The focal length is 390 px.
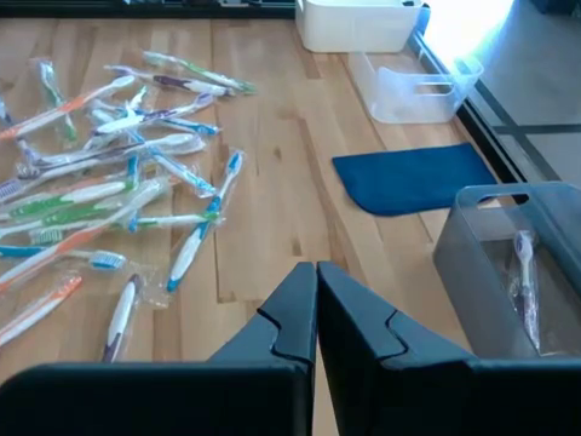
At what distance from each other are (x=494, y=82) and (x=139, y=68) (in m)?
2.263

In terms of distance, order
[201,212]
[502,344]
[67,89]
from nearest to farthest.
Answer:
[502,344] < [201,212] < [67,89]

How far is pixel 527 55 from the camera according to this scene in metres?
2.516

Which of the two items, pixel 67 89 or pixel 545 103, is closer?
pixel 67 89

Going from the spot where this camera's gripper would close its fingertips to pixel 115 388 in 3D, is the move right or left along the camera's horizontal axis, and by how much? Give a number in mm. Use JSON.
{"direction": "left", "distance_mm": 24}

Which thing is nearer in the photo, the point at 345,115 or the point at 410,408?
the point at 410,408

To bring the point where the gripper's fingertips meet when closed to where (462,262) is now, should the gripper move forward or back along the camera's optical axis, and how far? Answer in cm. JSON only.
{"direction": "forward", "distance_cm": 24.9}

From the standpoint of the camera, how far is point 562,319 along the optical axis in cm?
37.5

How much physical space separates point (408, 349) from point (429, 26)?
741 millimetres

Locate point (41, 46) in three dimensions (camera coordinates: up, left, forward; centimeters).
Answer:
(26.7, 38.8, 59.9)

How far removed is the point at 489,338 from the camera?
330 millimetres

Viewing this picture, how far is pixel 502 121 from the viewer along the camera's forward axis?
203.2cm

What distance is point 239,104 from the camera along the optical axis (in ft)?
1.798

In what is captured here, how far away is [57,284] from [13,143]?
219 mm

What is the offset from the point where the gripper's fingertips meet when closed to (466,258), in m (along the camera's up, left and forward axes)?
(-0.018, -0.147, 0.242)

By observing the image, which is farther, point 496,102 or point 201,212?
point 496,102

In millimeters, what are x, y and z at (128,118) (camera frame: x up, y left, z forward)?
(117, 189, 455)

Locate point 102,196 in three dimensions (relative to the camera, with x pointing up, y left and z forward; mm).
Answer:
(21, 189, 390)

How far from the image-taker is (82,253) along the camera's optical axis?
0.368 meters

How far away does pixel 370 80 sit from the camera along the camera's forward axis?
533 millimetres

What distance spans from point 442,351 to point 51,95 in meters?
0.598

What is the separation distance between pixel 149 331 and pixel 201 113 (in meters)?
0.305

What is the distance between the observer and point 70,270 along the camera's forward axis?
361mm

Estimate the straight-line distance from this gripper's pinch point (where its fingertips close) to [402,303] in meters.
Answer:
0.293

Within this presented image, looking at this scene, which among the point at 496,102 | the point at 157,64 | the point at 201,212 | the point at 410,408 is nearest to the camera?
the point at 410,408

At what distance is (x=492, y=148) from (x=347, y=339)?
51.8 cm

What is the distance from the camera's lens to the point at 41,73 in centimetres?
54.0
